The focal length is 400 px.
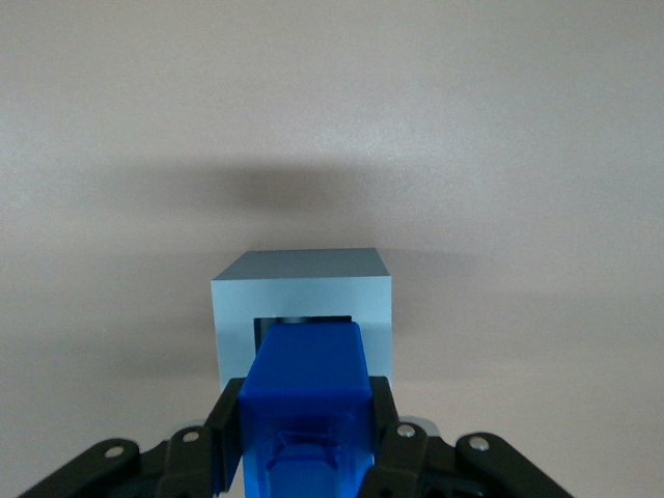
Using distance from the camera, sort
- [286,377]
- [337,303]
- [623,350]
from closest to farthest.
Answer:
[286,377]
[337,303]
[623,350]

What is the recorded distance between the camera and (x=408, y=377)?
291 mm

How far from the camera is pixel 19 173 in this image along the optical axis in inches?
10.44

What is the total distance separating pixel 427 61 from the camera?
25.5 cm

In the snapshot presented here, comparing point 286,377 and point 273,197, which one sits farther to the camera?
point 273,197

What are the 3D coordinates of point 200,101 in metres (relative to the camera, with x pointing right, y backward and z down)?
(-0.088, -0.258, -0.097)

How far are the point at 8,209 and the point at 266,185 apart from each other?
176 millimetres

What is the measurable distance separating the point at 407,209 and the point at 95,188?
210 mm

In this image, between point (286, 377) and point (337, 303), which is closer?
point (286, 377)

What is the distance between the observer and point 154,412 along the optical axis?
0.294 metres

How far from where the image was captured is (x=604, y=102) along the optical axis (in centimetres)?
26.0

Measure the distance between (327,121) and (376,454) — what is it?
20.4 cm

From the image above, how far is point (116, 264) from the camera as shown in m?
0.276

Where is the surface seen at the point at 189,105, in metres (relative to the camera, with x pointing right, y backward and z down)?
(-0.096, -0.259, -0.094)

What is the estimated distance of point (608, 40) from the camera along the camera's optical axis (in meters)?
0.254

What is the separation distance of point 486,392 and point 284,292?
185 millimetres

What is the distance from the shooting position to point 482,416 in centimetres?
29.6

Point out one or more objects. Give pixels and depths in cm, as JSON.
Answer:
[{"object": "small bright-blue plastic block", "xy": [305, 399], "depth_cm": 12.9}, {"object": "light-gray plastic cube", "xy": [303, 296], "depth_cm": 20.0}]
